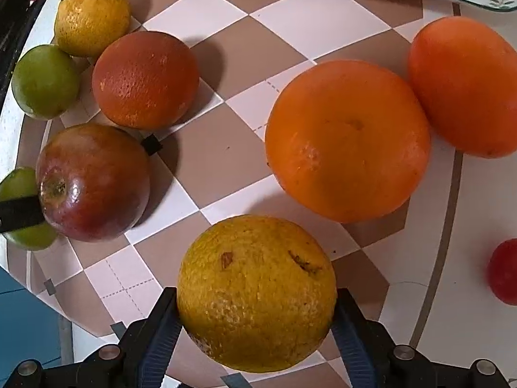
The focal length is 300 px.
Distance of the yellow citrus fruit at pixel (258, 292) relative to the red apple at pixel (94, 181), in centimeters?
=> The distance is about 8.8 centimeters.
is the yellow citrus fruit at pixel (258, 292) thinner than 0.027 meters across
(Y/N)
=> N
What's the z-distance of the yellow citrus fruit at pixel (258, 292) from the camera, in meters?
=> Estimated at 0.085 meters.
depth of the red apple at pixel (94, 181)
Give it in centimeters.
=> Close to 11.8 centimeters.
